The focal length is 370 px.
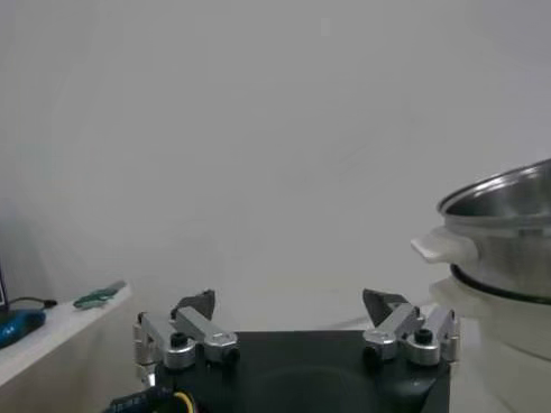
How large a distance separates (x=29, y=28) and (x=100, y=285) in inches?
20.48

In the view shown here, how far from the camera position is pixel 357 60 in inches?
25.76

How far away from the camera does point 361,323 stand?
701 mm

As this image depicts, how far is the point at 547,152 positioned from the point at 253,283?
0.579 metres

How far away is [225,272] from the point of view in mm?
718

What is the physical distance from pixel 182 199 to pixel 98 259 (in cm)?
22.0

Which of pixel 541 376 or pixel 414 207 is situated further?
pixel 414 207

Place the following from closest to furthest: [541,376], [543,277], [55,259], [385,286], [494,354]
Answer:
[543,277]
[541,376]
[494,354]
[385,286]
[55,259]

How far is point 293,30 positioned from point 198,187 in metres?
0.334

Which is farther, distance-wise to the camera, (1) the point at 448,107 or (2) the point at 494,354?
(1) the point at 448,107

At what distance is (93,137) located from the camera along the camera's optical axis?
0.713 m

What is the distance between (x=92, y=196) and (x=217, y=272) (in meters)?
0.290

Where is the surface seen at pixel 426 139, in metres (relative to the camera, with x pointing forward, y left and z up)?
(0.659, -0.270, 0.119)

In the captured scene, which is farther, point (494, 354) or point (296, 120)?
point (296, 120)

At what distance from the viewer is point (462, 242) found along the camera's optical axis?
0.348 metres

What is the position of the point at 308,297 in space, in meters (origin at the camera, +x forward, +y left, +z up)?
(0.709, -0.062, -0.176)

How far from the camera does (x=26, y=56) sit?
70.9 centimetres

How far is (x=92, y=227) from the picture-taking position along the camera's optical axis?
734 millimetres

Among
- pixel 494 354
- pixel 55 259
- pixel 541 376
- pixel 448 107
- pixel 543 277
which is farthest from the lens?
pixel 55 259

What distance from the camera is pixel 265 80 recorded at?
67.2cm

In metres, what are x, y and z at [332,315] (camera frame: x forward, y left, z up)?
(0.710, -0.110, -0.210)

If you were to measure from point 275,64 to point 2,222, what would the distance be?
0.644m

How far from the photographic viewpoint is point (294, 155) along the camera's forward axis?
2.235 ft
